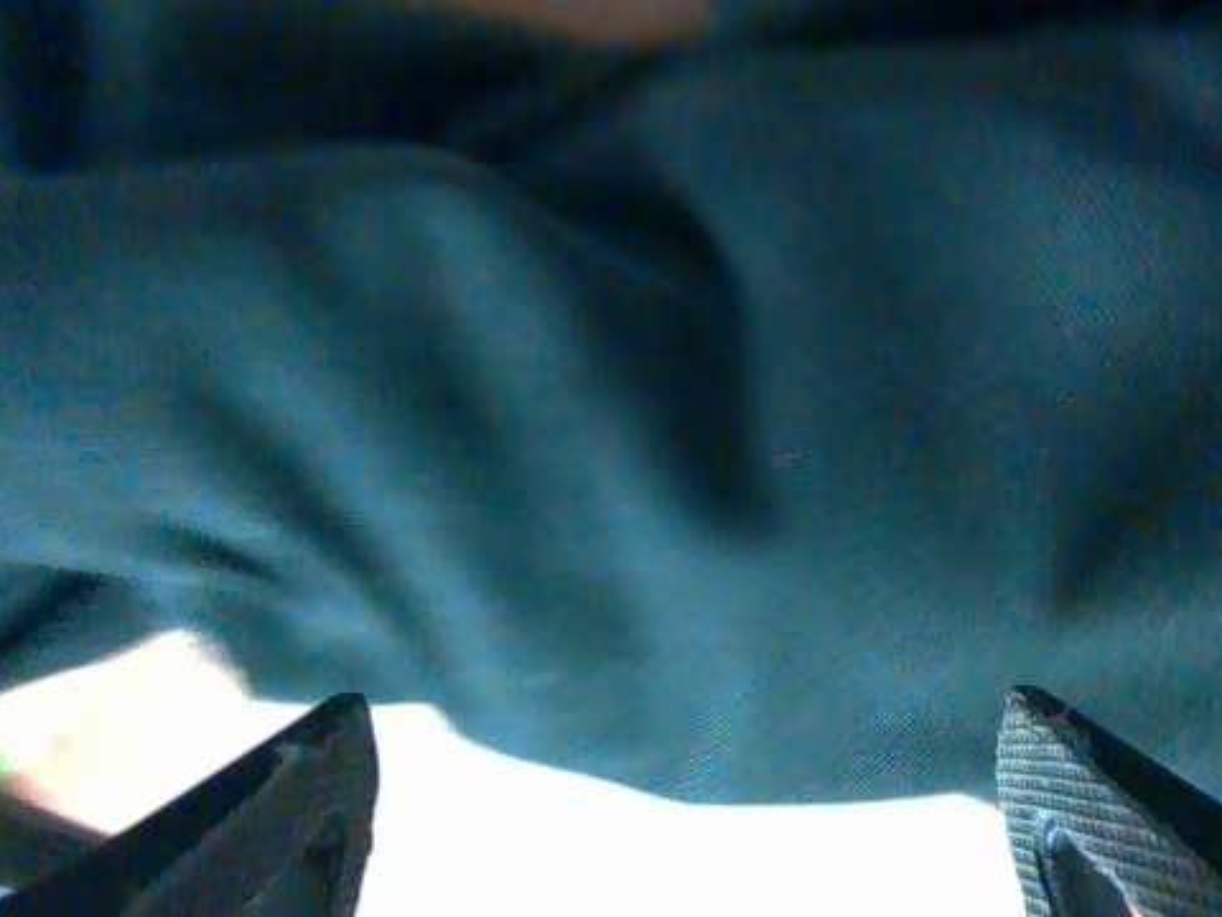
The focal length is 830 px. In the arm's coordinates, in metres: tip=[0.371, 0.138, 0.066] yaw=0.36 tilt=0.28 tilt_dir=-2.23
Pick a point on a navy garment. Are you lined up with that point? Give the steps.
Navy garment: at (772, 385)
Going straight down, the gripper lands at: (738, 561)
Gap right in the image ≈ 0.001 m
Gap up in the image ≈ 0.023 m
Image right, in the arm's axes = (cos(yaw), sin(yaw)) = (cos(0.36), sin(0.36)) = (0.936, 0.352)
Image up, in the arm's axes = (-sin(yaw), cos(yaw)) = (-0.352, 0.936)
Move = gap right × image right + gap up × image up = 0.001 × (0.936, 0.352) + 0.023 × (-0.352, 0.936) = (-0.007, 0.022) m
New position = tip + move = (0.371, 0.138) + (-0.007, 0.022) = (0.364, 0.160) m
Length of the move = √((-0.007)² + 0.022²) = 0.023 m
Lined up (within 0.02 m)? 0.023 ≥ 0.02, so no
